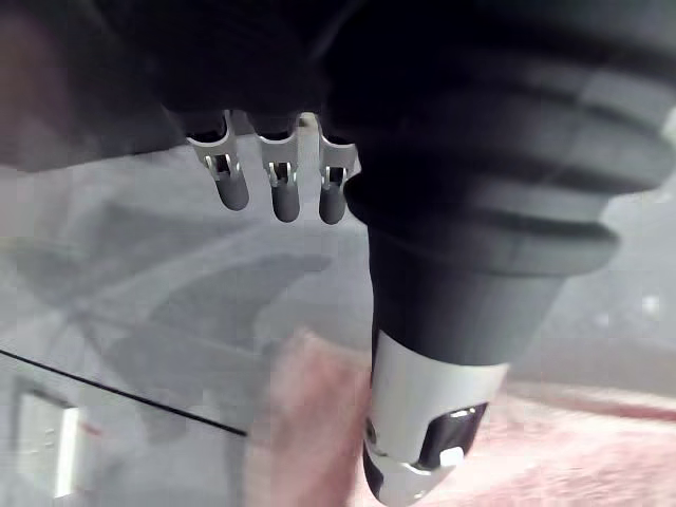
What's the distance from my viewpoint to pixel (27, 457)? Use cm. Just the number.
27.9
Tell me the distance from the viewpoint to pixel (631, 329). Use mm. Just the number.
137
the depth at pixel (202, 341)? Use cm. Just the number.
23.0
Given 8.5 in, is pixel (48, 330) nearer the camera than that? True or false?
False.
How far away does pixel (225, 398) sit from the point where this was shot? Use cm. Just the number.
21.7
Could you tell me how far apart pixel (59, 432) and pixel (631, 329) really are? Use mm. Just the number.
409
